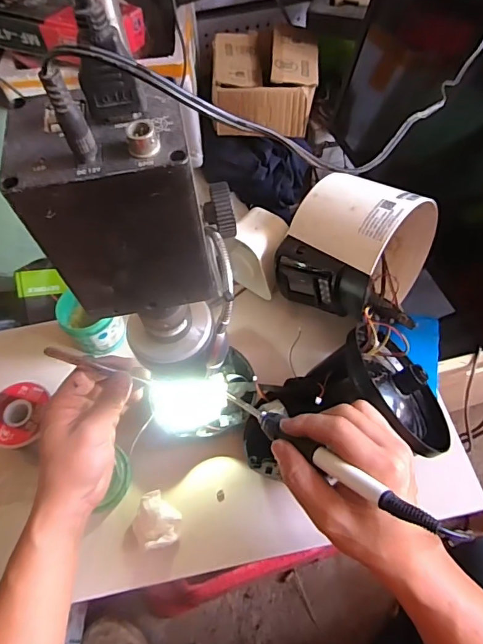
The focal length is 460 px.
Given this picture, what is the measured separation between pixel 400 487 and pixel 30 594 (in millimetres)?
287

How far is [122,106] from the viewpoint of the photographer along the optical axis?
0.521 ft

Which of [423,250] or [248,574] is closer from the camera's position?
[423,250]

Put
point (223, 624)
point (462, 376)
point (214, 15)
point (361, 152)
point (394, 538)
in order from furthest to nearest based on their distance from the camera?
point (214, 15) → point (361, 152) → point (223, 624) → point (462, 376) → point (394, 538)

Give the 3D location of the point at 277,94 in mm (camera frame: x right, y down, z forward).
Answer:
(69, -439, 858)

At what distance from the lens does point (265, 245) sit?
1.579 feet

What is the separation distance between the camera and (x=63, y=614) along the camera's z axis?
377 millimetres

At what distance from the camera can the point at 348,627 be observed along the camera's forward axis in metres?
0.790

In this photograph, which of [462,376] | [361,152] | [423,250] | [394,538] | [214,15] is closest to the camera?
[394,538]

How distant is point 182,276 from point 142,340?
92mm

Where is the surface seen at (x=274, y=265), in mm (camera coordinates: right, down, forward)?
(35, -60, 479)

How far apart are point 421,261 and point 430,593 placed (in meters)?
0.328

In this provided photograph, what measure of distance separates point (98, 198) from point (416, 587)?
0.327 m

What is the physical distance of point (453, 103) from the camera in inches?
41.84

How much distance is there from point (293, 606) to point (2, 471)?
1.903 feet

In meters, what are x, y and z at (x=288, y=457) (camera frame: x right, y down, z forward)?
(0.035, 0.098, 0.338)

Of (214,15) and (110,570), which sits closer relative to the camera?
(110,570)

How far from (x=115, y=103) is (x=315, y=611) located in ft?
2.883

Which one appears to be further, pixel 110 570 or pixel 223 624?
pixel 223 624

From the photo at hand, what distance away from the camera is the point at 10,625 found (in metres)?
0.349

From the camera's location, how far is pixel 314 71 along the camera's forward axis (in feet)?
2.862

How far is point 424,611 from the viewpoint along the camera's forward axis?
330 millimetres

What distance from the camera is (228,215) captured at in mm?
366
